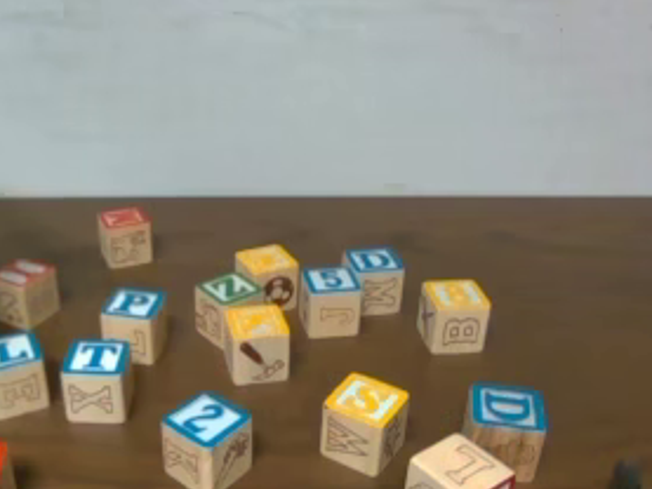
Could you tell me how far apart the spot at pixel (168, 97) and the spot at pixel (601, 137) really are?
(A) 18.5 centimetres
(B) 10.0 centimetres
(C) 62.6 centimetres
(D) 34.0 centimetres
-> (D)
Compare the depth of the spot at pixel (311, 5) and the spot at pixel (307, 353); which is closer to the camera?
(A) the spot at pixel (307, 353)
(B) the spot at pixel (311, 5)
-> (A)
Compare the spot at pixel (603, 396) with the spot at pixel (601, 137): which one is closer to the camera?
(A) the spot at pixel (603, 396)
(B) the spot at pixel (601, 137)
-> (A)
